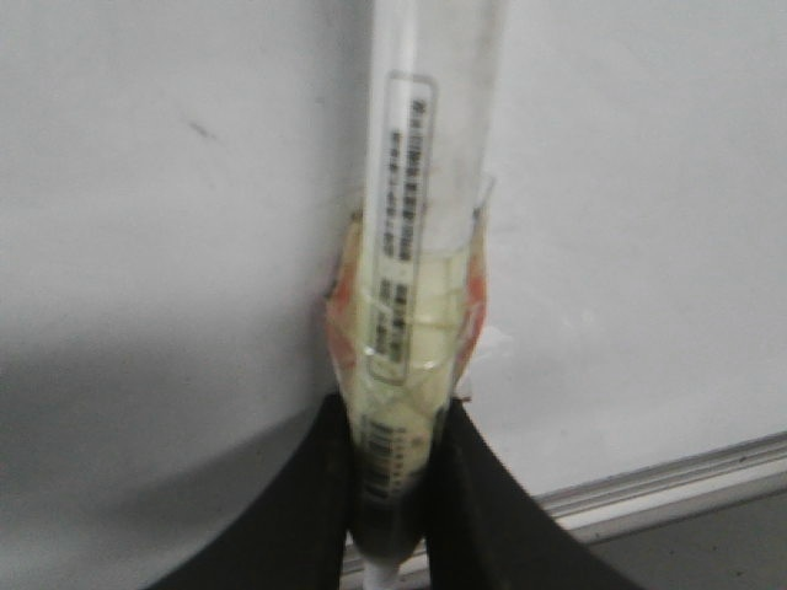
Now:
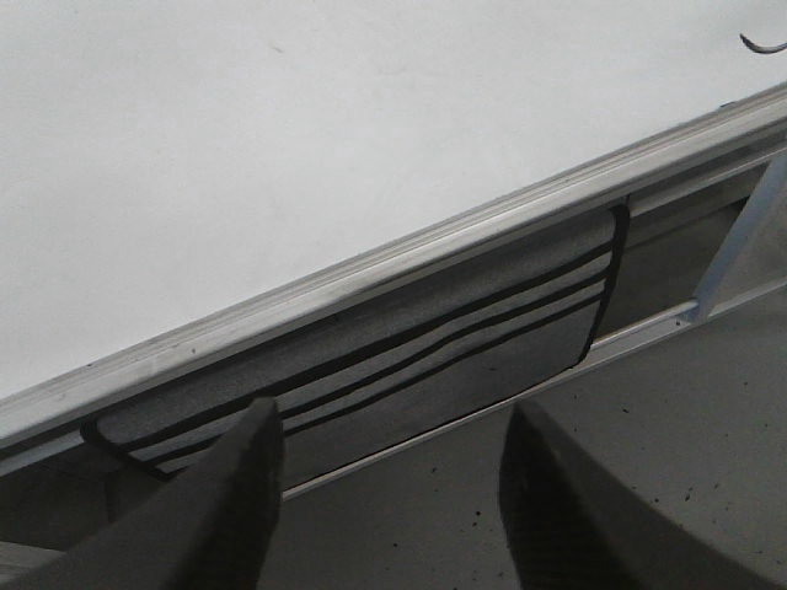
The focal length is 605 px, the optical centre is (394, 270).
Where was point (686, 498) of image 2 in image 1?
out of view
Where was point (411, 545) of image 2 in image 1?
out of view
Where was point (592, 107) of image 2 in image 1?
out of view
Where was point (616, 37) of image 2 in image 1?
out of view
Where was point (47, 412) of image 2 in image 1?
out of view
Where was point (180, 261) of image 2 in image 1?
out of view
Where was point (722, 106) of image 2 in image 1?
out of view
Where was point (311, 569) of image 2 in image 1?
out of view
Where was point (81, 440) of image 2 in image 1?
out of view
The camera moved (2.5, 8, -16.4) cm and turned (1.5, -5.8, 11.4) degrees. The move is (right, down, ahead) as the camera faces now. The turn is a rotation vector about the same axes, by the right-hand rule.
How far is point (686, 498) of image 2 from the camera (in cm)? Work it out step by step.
Same point in image 1: out of view, so can't triangulate
Depth by eye ≈ 97.2 cm
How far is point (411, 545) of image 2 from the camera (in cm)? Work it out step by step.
Same point in image 1: out of view, so can't triangulate
Depth by eye ≈ 100.8 cm
